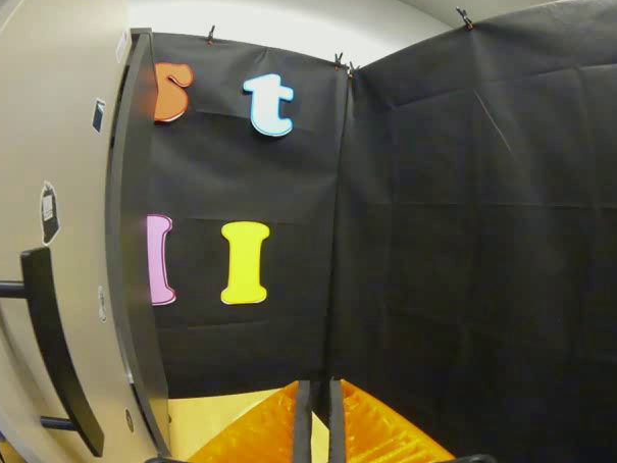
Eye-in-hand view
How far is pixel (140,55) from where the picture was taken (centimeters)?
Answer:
36.2 centimetres
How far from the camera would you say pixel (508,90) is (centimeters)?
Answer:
59.5 centimetres
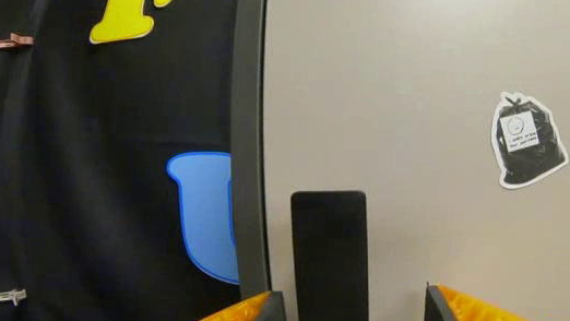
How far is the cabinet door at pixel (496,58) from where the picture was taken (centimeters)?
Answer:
14.4 centimetres
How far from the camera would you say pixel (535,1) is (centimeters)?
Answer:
13.6 centimetres
